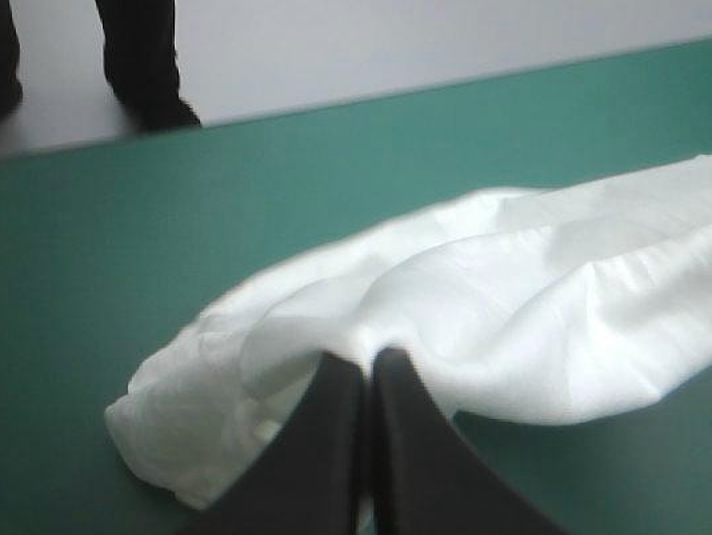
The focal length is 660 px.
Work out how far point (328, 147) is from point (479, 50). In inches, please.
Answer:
It's about 50.9 inches.
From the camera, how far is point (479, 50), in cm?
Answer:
Roughly 164.1 centimetres from the viewpoint.
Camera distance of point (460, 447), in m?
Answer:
0.085 metres or so.
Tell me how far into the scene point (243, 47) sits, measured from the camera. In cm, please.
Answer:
Depth: 148.7 centimetres.
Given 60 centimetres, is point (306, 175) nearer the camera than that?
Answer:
yes
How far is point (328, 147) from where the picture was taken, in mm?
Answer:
Close to 481 millimetres.
